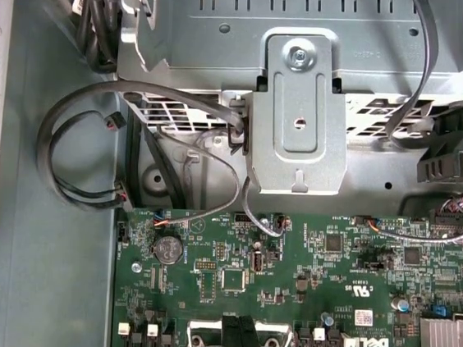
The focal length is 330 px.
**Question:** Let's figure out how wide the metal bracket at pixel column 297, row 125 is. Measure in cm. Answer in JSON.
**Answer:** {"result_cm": 4.8}

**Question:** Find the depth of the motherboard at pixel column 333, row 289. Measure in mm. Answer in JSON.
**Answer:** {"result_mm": 239}

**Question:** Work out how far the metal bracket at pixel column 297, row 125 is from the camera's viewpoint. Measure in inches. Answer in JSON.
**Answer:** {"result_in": 6.5}

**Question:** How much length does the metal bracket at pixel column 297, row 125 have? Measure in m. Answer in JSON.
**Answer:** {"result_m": 0.084}

